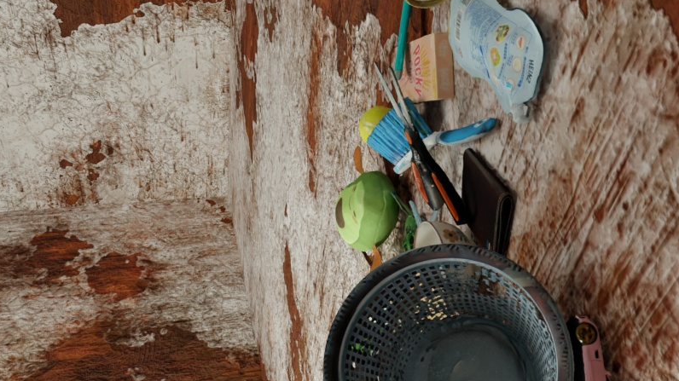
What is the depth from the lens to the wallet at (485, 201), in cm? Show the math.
Opposite edges: (477, 152), (477, 244)
Actual size across the view ~ 11.0 cm
Size in pixels = 244 - 152 = 92 px
Focal length ~ 780 px
Distance from the camera = focal length * actual size / size in pixels = 780 * 11.0 / 92 = 93.3 cm
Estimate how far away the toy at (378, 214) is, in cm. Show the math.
Opposite edges: (379, 171), (370, 268)
Actual size across the view ~ 16.1 cm
Size in pixels = sqrt((379 - 370)**2 + (268 - 171)**2) = 97 px
Distance from the camera = focal length * actual size / size in pixels = 780 * 16.1 / 97 = 129.5 cm
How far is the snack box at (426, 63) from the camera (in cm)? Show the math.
Opposite edges: (428, 34), (427, 101)
Actual size across the view ~ 9.1 cm
Size in pixels = sqrt((428 - 427)**2 + (101 - 34)**2) = 67 px
Distance from the camera = focal length * actual size / size in pixels = 780 * 9.1 / 67 = 105.9 cm
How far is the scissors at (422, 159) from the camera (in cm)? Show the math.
Opposite edges: (373, 64), (459, 224)
Actual size across the view ~ 22.4 cm
Size in pixels = sqrt((459 - 373)**2 + (224 - 64)**2) = 182 px
Distance from the camera = focal length * actual size / size in pixels = 780 * 22.4 / 182 = 96.0 cm
